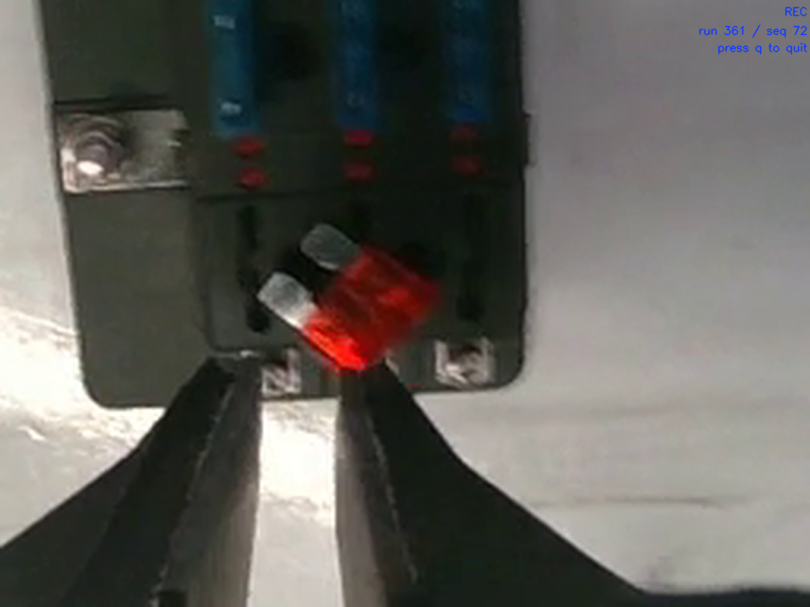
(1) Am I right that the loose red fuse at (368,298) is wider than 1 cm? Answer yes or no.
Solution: yes
